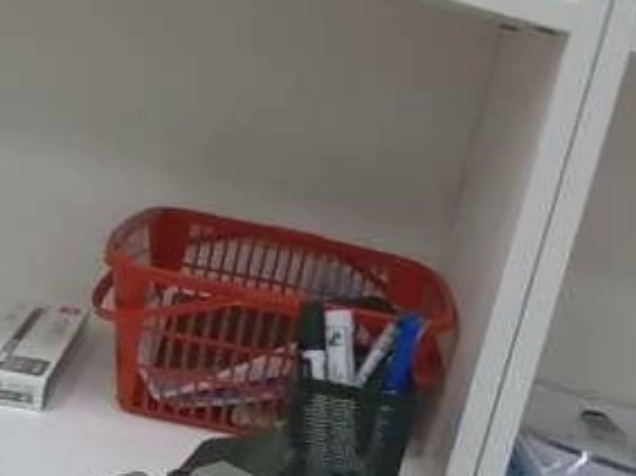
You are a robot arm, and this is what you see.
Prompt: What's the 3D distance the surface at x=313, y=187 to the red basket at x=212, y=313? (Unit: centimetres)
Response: roughly 19.8 centimeters

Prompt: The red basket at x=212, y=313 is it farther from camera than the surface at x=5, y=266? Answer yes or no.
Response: no

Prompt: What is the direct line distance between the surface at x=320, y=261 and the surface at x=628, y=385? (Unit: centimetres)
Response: roughly 31.8 centimeters

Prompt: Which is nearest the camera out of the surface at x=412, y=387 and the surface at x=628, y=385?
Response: the surface at x=412, y=387

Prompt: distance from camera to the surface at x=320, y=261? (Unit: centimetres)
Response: roughly 77.6 centimeters

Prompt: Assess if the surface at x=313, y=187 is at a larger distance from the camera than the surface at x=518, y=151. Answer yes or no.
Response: yes

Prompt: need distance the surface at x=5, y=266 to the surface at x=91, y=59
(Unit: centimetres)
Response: roughly 19.2 centimeters

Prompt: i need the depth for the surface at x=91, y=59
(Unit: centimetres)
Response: roughly 74.7 centimeters

